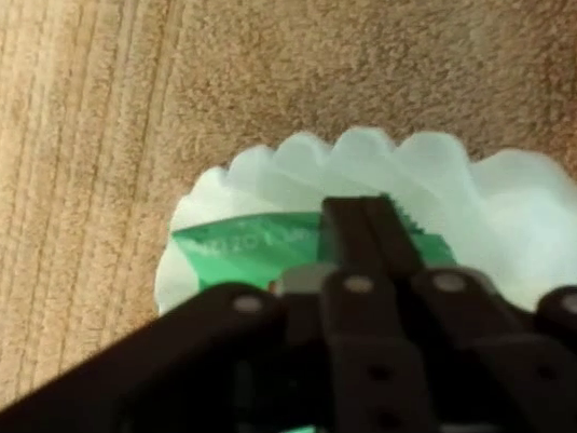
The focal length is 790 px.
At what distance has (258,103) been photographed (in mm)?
275

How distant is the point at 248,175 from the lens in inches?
8.61

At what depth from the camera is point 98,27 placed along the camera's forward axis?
0.984ft

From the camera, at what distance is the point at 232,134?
27.9cm

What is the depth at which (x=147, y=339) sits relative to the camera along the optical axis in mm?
111

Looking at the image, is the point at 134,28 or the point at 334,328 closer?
the point at 334,328

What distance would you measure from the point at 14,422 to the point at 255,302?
41 millimetres

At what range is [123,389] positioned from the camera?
3.94 inches

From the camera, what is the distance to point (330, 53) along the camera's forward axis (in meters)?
0.264

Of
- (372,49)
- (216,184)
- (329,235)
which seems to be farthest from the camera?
(372,49)

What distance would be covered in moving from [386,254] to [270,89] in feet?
0.463

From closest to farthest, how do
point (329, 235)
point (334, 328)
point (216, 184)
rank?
point (334, 328) < point (329, 235) < point (216, 184)

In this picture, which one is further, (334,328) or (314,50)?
(314,50)

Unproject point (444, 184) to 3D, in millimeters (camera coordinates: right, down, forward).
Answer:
(36, -8, 190)

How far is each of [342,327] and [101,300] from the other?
20.6cm

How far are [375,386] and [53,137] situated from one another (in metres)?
0.244

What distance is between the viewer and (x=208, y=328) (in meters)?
0.114

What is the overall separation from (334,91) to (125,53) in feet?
0.283

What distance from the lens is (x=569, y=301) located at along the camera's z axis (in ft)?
0.414

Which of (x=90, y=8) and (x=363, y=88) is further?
(x=90, y=8)

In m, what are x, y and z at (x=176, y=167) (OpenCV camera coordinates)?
(-0.042, -0.018, 0.289)

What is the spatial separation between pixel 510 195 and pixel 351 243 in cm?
5.6

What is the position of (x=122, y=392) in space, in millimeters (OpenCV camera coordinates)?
(-21, 22, 99)
